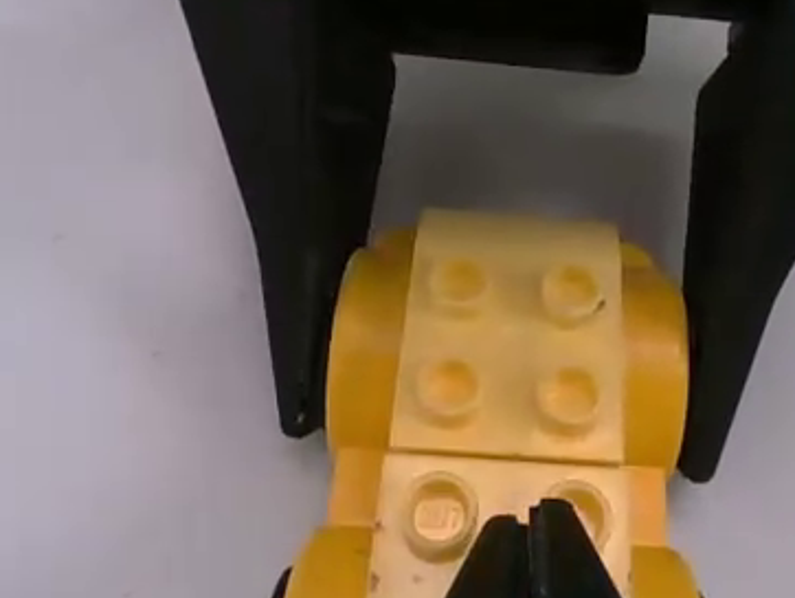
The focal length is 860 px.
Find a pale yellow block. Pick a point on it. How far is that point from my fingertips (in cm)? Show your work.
Where the fingertips would meet: pixel (530, 555), depth ≈ 9.5 cm
Pale yellow block: pixel (510, 372), depth ≈ 11.9 cm
Ahead = object depth - fingertip depth = 11.9 - 9.5 = 2.4 cm
Right of the fingertips ≈ -0.3 cm
Down from the fingertips ≈ -1.7 cm
Distance = sqrt(ahead^2 + right^2 + down^2) = sqrt(2.4^2 + (-0.3)^2 + (-1.7)^2) = 3.0 cm
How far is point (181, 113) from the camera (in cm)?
18.8
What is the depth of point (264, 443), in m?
0.150
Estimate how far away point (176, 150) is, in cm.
18.2
